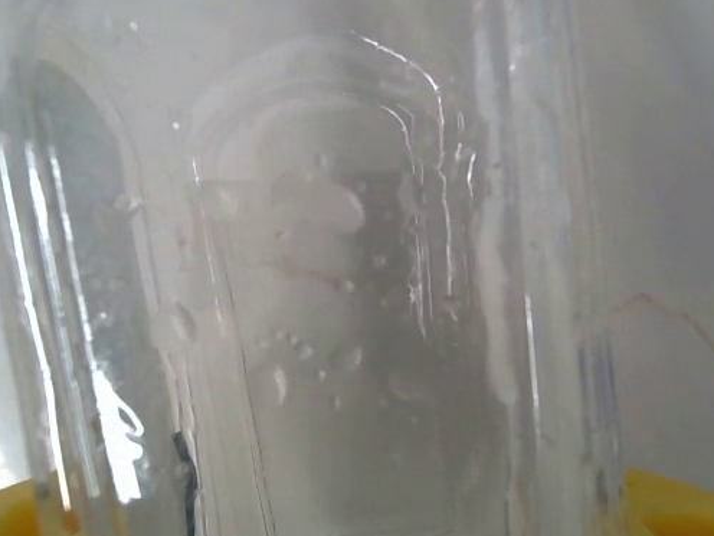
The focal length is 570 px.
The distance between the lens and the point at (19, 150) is 13.1 centimetres.
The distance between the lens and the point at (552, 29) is 13.3 centimetres.
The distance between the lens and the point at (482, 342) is 13.2 centimetres.
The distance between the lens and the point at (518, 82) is 13.3 centimetres.
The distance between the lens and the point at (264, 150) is 13.1 centimetres.
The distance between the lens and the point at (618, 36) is 13.3 centimetres.
